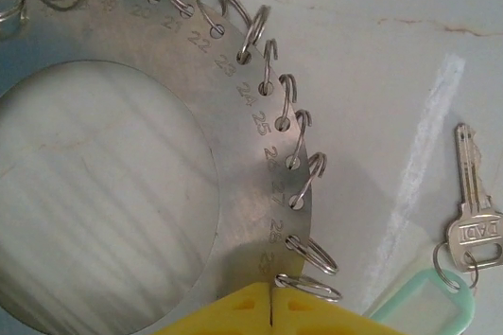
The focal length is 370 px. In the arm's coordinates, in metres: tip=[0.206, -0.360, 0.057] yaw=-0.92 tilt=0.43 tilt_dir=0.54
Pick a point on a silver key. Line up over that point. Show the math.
Silver key: at (477, 217)
Going straight down, the gripper lands at: (269, 268)
Gap right in the image ~ 0.076 m
Gap up in the image ~ 0.015 m
Image right, in the arm's axes = (cos(yaw), sin(yaw)) = (cos(-0.92), sin(-0.92)) = (0.606, -0.796)
Image up, in the arm's axes = (-sin(yaw), cos(yaw)) = (0.796, 0.606)
Move = gap right * image right + gap up * image up = 0.076 * (0.606, -0.796) + 0.015 * (0.796, 0.606) = (0.058, -0.051) m
Goal = tip + move = (0.206, -0.360) + (0.058, -0.051) = (0.264, -0.411) m
Distance to move = sqrt(0.058**2 + (-0.051)**2) = 0.077 m
Lined up to begin with (within 0.02 m)? 0.077 >= 0.02, so no
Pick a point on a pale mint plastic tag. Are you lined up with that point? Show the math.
Pale mint plastic tag: at (422, 305)
Going straight down, the gripper lands at: (269, 268)
Gap right in the image ~ 0.055 m
Gap up in the image ~ -0.015 m
Image right, in the arm's axes = (cos(yaw), sin(yaw)) = (cos(-0.92), sin(-0.92)) = (0.606, -0.796)
Image up, in the arm's axes = (-sin(yaw), cos(yaw)) = (0.796, 0.606)
Move = gap right * image right + gap up * image up = 0.055 * (0.606, -0.796) + (-0.015) * (0.796, 0.606) = (0.021, -0.053) m
Goal = tip + move = (0.206, -0.360) + (0.021, -0.053) = (0.227, -0.413) m
Distance to move = sqrt(0.021**2 + (-0.053)**2) = 0.057 m
Lined up (within 0.02 m)? 0.057 >= 0.02, so no
